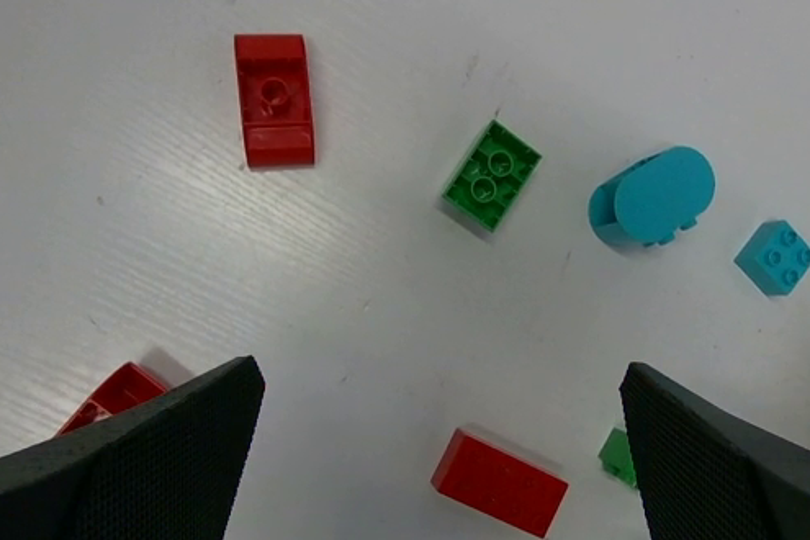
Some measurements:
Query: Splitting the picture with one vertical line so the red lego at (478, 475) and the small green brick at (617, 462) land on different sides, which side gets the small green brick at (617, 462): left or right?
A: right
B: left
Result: A
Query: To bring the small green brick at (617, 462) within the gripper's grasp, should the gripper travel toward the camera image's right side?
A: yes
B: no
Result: A
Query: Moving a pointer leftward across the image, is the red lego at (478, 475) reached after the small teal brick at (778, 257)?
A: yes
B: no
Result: A
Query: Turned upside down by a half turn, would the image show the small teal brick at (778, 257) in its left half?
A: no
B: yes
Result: B
